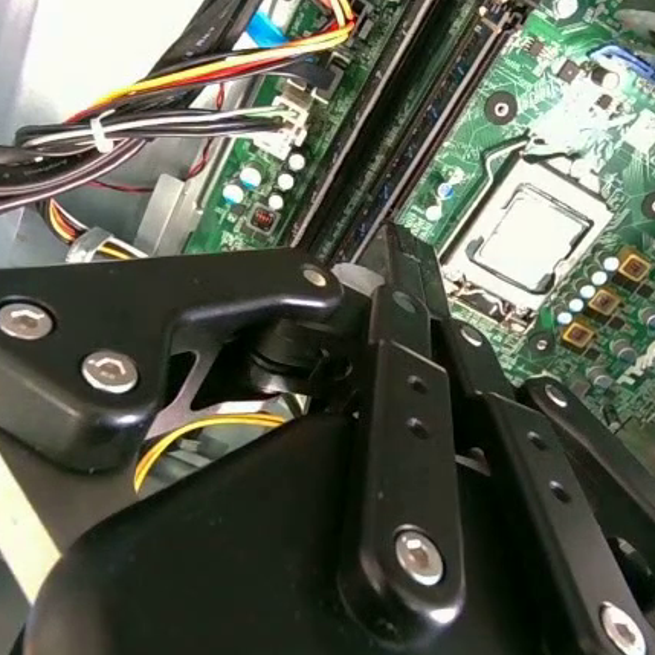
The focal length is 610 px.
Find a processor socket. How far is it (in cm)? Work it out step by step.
Location: (536, 222)
Opposite edges: (484, 291), (569, 179)
Size in the image = sqrt((569 - 484)**2 + (291 - 179)**2) = 141 px
Real size ~ 5.5 cm
Distance from the camera = focal length * real size / size in the image = 610 * 5.5 / 141 = 23.8 cm
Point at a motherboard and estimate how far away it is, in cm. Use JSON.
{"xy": [602, 121], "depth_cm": 22.1}
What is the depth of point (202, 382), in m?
0.110
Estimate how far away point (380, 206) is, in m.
0.228
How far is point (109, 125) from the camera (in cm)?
17.0
